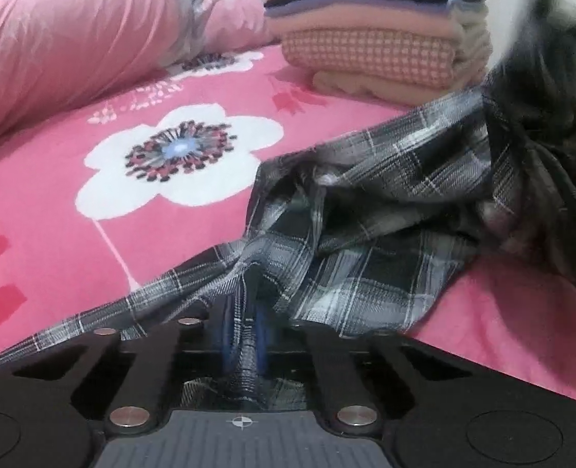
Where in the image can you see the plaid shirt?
(371, 205)

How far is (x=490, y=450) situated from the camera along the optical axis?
52 mm

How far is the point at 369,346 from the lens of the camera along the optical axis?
90 millimetres

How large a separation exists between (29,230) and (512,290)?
1.246ft

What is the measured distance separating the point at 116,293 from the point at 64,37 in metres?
0.433

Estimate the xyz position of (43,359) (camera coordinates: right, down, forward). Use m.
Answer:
(-0.054, 0.030, 0.071)

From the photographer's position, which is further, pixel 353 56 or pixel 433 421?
pixel 353 56

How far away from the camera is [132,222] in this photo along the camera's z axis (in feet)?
0.961

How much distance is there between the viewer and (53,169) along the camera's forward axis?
38.1 centimetres

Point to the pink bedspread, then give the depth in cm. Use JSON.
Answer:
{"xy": [36, 236], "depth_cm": 28.5}

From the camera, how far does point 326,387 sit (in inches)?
2.86

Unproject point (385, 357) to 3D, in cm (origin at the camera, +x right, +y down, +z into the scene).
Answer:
(2.3, 2.8, 8.4)

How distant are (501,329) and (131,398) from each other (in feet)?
0.610

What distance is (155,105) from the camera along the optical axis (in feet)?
1.712

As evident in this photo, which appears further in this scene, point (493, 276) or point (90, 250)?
point (90, 250)

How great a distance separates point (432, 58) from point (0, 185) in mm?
544

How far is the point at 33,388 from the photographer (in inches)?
2.36

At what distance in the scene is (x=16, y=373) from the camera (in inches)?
2.49

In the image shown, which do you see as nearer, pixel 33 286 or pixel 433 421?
pixel 433 421
